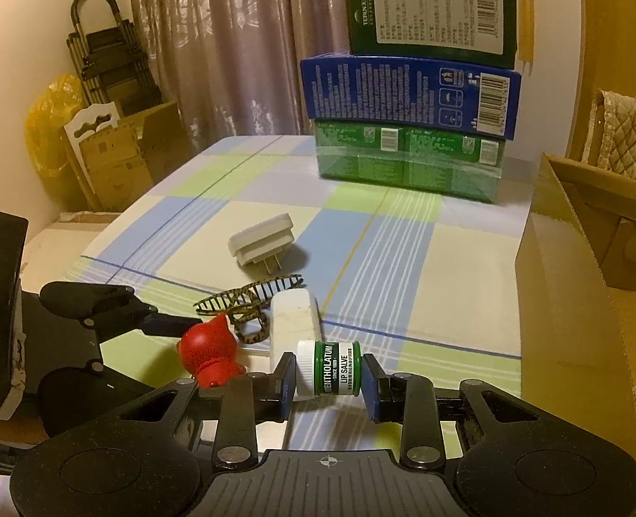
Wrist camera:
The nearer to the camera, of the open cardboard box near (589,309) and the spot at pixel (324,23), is the open cardboard box near (589,309).
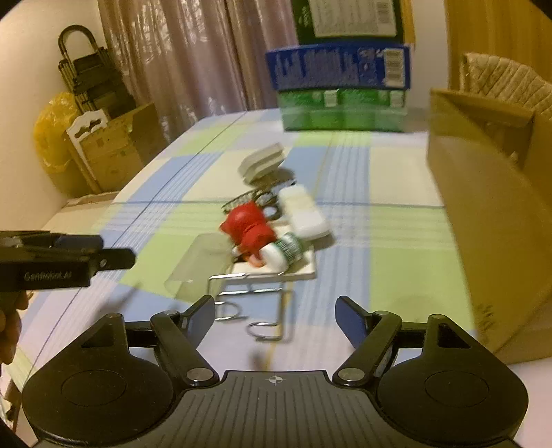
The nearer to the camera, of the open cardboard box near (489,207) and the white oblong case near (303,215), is the open cardboard box.
